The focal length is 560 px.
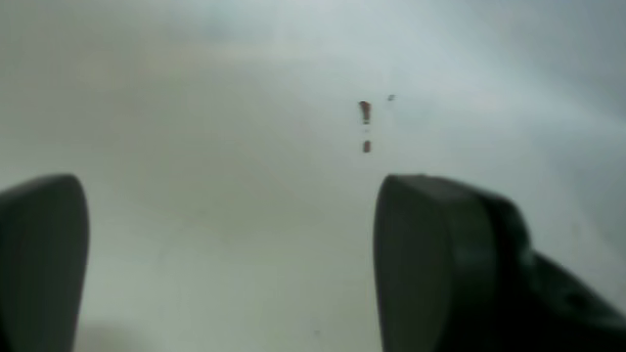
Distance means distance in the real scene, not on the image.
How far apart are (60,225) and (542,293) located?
0.081m

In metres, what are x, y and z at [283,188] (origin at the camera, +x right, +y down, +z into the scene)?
(-0.012, 0.005, 0.213)

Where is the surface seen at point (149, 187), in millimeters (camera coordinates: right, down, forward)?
(-66, 5, 220)

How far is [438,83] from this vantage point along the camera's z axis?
0.746 ft

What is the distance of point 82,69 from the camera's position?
0.253m

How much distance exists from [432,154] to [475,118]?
21 millimetres

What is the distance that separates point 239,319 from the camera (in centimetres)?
19.0

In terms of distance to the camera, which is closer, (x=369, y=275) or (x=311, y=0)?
(x=369, y=275)

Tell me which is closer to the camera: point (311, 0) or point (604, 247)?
point (604, 247)

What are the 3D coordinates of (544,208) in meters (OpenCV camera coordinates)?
(0.077, 0.012, 0.199)

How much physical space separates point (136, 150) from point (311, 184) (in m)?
0.076

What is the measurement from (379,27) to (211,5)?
78 mm

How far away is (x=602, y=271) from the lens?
18.6 cm

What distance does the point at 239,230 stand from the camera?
206mm

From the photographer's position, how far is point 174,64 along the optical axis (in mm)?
248

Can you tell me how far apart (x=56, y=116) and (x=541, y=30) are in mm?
203

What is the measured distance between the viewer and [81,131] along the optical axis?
23.6 cm

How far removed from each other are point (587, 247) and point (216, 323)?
0.412 feet

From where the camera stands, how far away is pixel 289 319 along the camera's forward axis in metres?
0.188

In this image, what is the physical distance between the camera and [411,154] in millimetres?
214

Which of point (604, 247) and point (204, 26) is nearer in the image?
point (604, 247)
